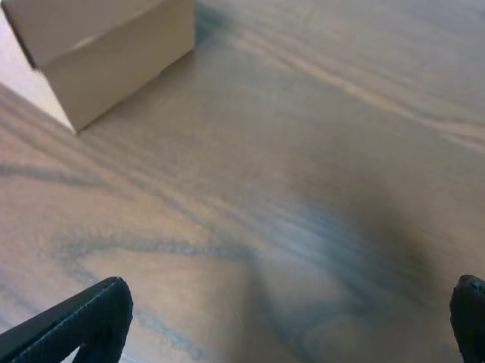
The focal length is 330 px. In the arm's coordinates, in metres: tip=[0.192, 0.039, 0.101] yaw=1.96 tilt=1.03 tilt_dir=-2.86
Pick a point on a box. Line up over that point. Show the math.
Box: at (73, 51)
Going straight down, the gripper lands at: (251, 352)
Offset right in the picture: about -0.123 m
Offset up in the picture: about 0.148 m
Picture right, in the arm's axes = (cos(yaw), sin(yaw)) = (cos(1.96), sin(1.96)) = (-0.379, 0.925)
Picture up, in the arm's axes = (-sin(yaw), cos(yaw)) = (-0.925, -0.379)
Move = offset right * picture right + offset up * picture up = -0.123 * (-0.379, 0.925) + 0.148 * (-0.925, -0.379) = (-0.090, -0.170) m
Target = tip + move = (0.192, 0.039) + (-0.090, -0.170) = (0.102, -0.131) m
Distance to move = sqrt((-0.090)^2 + (-0.170)^2) = 0.192 m
Already lined up (within 0.02 m)? 0.192 >= 0.02, so no
